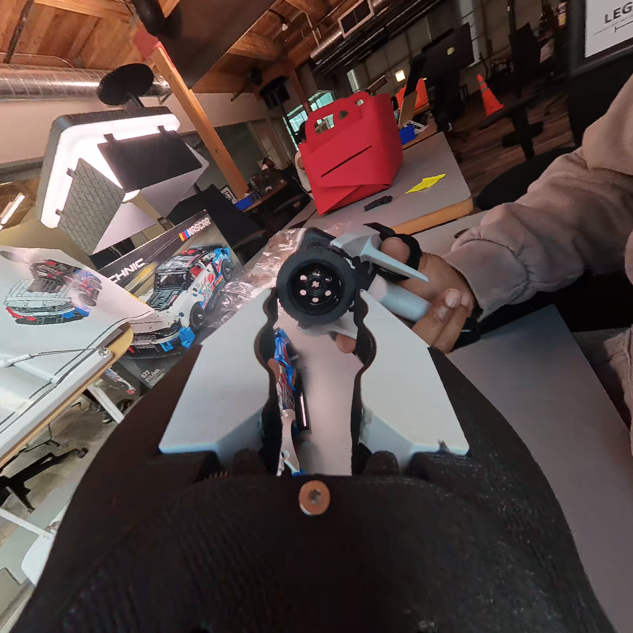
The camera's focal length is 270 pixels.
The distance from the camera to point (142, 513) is 2.0 inches.
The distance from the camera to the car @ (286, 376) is 14.2 inches.
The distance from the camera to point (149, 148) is 17.6 inches.
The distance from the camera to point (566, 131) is 91.5 inches.
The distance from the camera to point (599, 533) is 6.0 inches.
